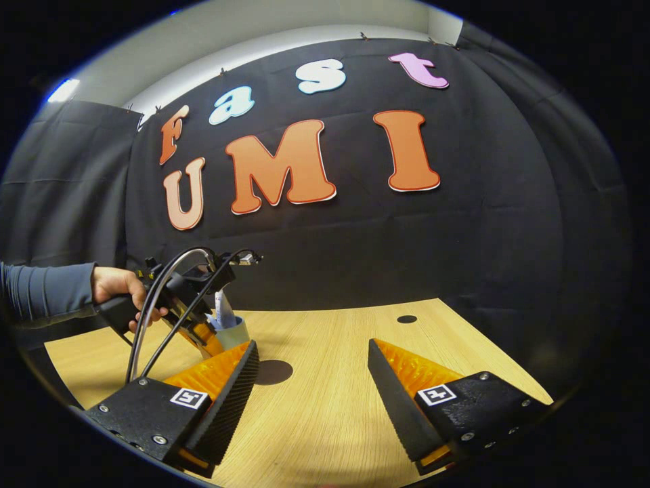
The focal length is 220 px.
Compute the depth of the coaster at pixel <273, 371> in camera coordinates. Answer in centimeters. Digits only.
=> 32.0
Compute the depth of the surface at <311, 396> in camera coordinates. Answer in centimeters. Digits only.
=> 23.9
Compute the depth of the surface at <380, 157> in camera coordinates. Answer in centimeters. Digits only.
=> 55.7
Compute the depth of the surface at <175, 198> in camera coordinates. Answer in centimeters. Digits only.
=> 76.5
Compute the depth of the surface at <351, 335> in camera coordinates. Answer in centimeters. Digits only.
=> 45.9
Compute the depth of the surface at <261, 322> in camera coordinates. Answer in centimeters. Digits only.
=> 61.4
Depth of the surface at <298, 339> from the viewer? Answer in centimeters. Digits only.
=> 46.3
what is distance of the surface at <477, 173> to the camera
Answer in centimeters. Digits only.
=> 49.2
